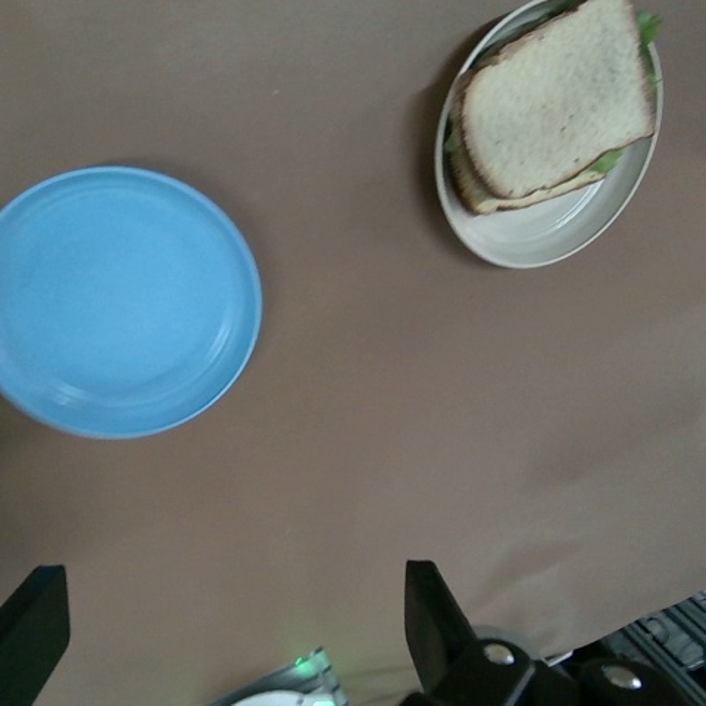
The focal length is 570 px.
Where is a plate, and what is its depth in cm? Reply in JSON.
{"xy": [113, 294], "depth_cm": 40.7}
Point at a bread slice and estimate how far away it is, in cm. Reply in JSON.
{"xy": [558, 99], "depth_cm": 40.2}
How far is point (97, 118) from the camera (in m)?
0.366
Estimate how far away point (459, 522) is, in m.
0.613
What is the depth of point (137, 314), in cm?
41.7
